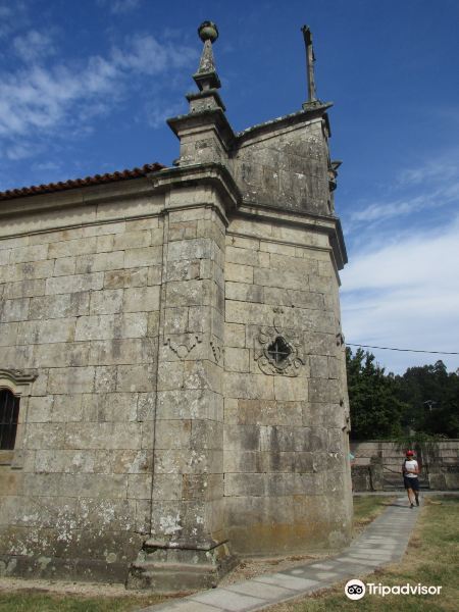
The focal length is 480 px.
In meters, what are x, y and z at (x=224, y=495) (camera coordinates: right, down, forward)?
(-0.07, 2.71, 6.90)

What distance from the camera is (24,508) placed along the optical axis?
6879 mm

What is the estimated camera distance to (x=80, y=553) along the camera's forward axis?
6449mm

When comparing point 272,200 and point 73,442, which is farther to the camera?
point 272,200

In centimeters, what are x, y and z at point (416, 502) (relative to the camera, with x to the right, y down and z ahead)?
(510, 535, 1312)

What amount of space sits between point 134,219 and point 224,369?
2.86 metres

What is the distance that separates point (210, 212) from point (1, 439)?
471cm

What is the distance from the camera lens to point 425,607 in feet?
15.2

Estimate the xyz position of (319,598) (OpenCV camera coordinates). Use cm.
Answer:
(93, 301, 496)

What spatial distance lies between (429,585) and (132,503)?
12.2ft

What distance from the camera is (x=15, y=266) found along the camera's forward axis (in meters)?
8.32

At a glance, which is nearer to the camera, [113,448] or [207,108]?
[113,448]

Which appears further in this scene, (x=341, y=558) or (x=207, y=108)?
(x=207, y=108)

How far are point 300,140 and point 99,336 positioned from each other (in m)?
5.27

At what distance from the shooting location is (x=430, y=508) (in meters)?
12.6

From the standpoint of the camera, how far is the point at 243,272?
796cm

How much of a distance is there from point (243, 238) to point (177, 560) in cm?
491

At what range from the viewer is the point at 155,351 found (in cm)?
699

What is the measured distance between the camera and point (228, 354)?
7.45 m

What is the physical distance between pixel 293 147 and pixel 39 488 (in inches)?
283

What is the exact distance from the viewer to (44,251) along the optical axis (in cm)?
824
